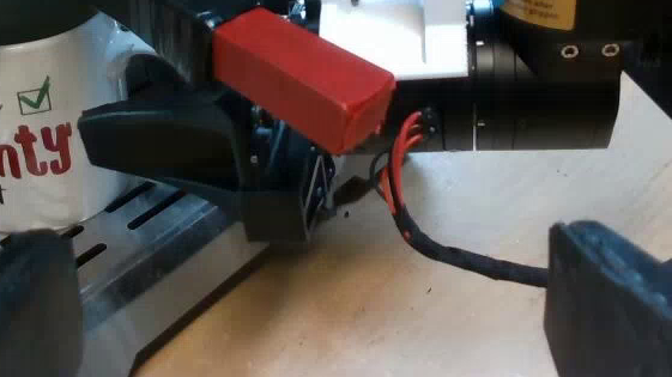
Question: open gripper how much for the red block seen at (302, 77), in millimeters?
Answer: About 24 mm, judging by the image.

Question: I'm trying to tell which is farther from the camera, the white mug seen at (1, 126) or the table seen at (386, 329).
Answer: The table, by depth.

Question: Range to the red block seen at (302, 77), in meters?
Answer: I'd estimate 0.176 m.

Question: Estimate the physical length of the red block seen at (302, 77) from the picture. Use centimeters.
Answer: 4.9 cm or so.

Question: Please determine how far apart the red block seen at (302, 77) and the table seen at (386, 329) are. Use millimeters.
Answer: 210 mm or so.

